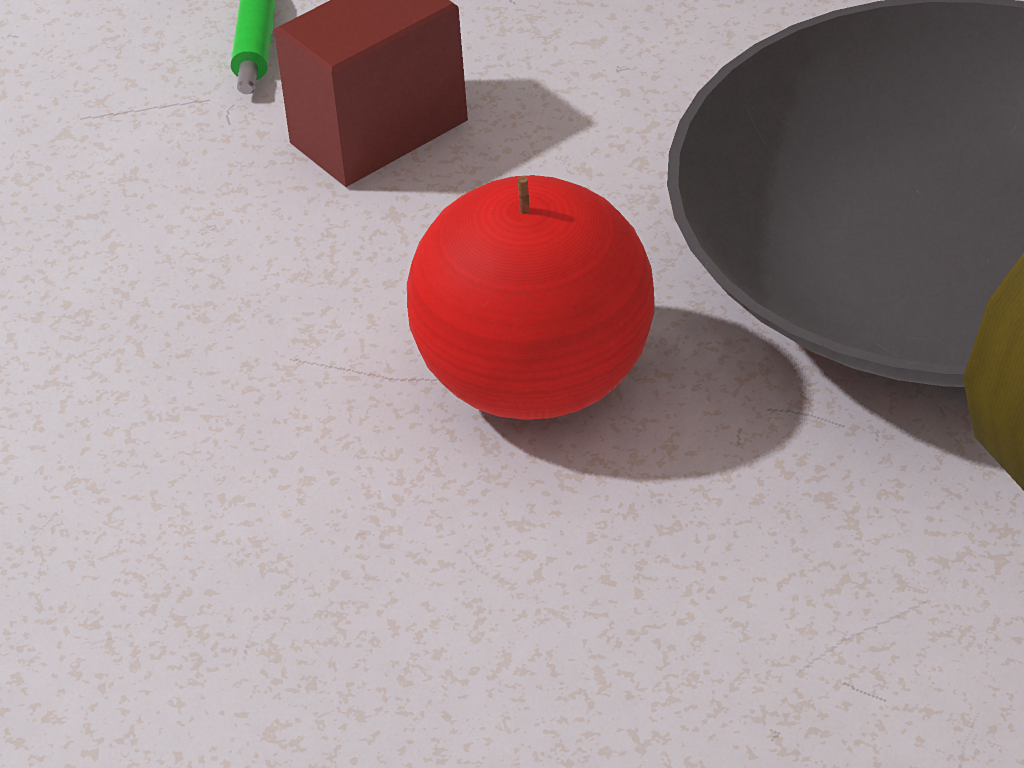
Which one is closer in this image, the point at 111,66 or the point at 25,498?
the point at 25,498

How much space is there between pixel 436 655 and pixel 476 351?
77mm

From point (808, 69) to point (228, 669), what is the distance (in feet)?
0.814

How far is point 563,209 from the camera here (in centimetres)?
69.0

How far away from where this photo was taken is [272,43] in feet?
2.761

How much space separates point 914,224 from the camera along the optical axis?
760 mm

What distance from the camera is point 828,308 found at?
0.737 metres

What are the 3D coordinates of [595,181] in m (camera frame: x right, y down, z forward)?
(0.024, -0.058, 0.787)

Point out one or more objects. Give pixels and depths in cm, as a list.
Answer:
- plug [252, 42]: 82.4 cm

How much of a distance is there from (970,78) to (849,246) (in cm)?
7.0

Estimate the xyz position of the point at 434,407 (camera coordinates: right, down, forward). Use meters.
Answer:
(-0.020, 0.006, 0.724)

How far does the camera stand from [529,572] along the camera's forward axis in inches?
26.79

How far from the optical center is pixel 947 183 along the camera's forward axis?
77.1cm

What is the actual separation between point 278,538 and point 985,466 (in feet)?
0.588

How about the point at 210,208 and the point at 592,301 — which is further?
the point at 210,208

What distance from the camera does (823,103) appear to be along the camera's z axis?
0.781 metres

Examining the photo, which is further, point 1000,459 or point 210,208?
point 210,208

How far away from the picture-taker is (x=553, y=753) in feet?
2.099
